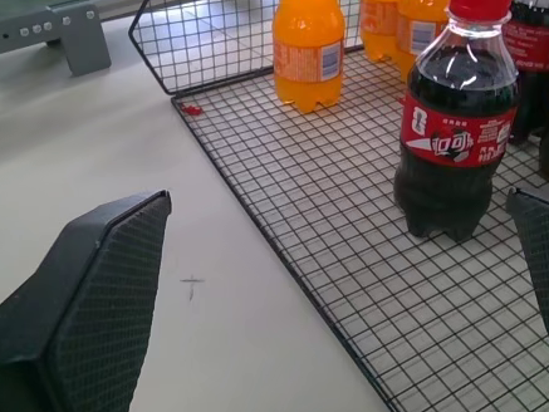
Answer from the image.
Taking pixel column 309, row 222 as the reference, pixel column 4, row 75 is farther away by 0.191 m.
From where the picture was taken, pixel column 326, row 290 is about 0.296 m away.
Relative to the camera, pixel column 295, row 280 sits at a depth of 0.303 m.
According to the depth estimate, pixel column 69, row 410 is 0.063 m from the camera.
